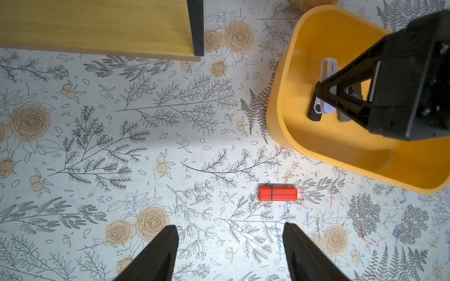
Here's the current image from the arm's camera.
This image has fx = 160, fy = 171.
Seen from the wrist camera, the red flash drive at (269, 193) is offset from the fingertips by 5.7cm to the right.
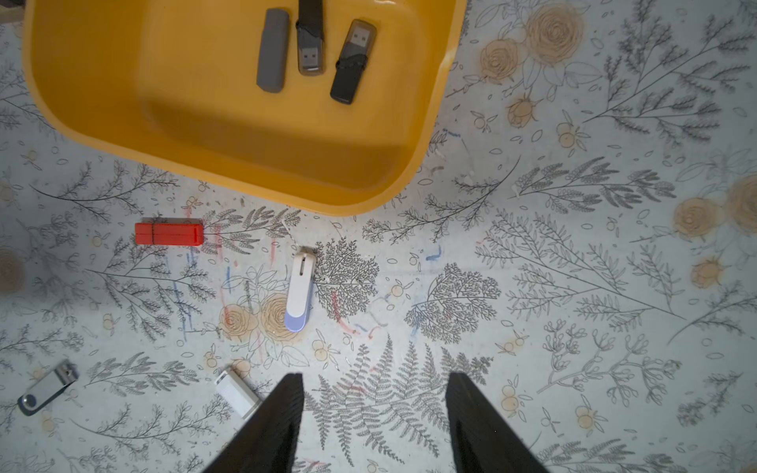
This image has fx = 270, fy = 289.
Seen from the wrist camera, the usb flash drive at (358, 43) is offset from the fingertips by 1.4cm to the left.
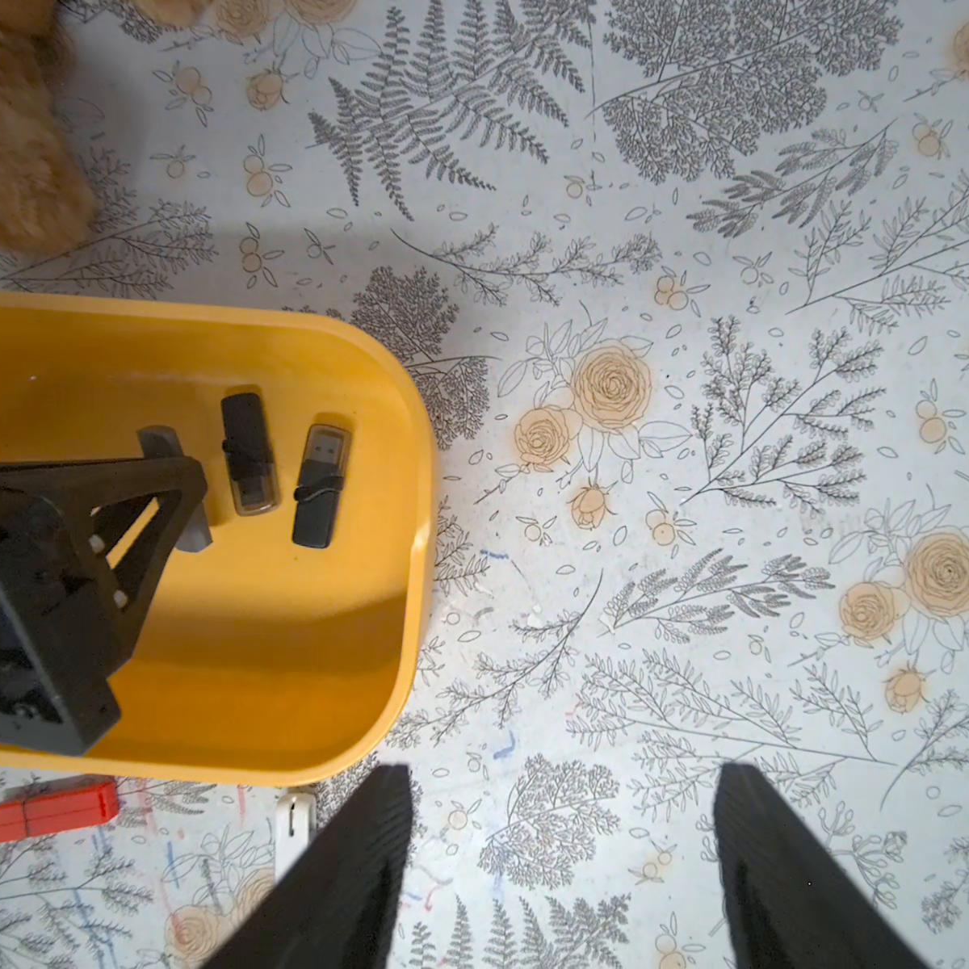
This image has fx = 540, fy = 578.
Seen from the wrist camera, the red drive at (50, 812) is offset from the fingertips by 24.8cm to the left.
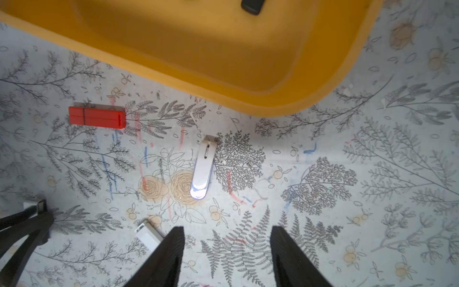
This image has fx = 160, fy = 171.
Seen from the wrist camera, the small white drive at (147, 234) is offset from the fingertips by 9.2cm to the left.
